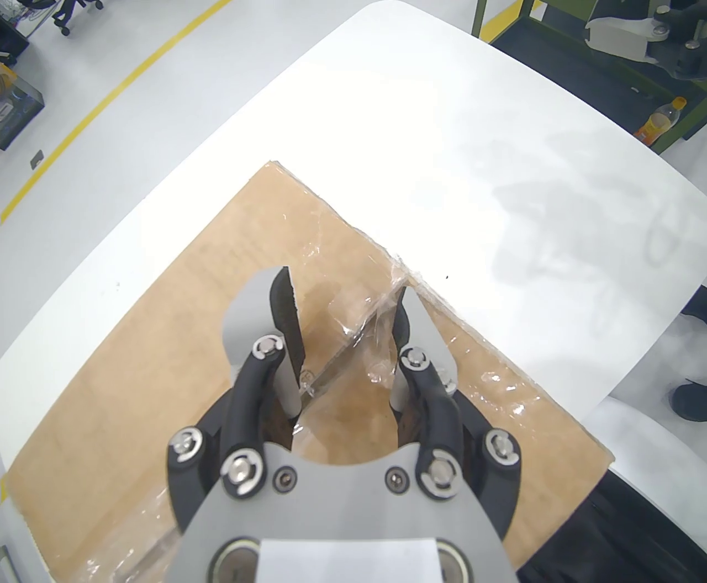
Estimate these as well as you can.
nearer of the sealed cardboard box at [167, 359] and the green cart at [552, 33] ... the sealed cardboard box
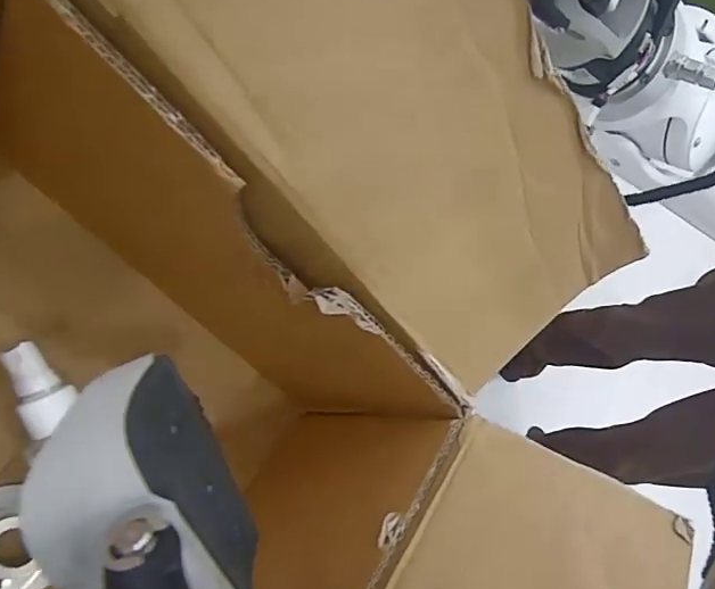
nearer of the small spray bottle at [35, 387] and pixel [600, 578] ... pixel [600, 578]
